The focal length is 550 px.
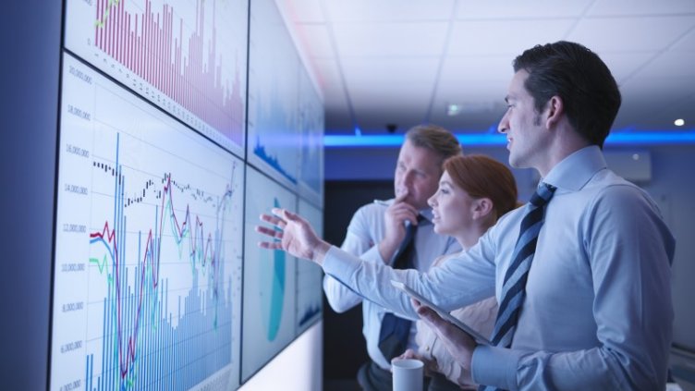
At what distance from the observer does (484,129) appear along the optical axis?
5.55 metres

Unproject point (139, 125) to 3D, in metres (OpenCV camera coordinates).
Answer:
(-0.42, -0.14, 1.10)

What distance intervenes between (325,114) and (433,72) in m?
1.45

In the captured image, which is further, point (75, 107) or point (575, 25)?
point (575, 25)

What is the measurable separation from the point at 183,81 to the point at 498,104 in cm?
355

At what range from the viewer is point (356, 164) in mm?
5988

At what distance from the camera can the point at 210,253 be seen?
1.49 metres

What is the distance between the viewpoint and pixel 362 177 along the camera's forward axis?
5.96m

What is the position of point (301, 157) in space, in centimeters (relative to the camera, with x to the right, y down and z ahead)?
(-26, -21, 306)

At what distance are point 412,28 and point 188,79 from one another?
1881 mm

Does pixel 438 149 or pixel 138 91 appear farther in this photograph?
pixel 438 149

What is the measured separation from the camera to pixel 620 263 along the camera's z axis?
0.99m

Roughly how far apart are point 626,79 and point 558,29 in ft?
3.73

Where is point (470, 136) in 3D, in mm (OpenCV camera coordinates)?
(1312, -629, 5824)

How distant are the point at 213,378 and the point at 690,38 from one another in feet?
10.2

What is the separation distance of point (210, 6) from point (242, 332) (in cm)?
101

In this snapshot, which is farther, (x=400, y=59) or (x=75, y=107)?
(x=400, y=59)

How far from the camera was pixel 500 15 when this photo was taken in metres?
2.80

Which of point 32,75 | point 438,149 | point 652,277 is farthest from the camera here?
point 438,149

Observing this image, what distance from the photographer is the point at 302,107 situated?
3107 mm

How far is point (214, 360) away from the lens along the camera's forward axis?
1531 millimetres

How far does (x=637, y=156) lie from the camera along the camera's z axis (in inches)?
223

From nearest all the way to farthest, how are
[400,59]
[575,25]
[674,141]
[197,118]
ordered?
[197,118] < [575,25] < [400,59] < [674,141]
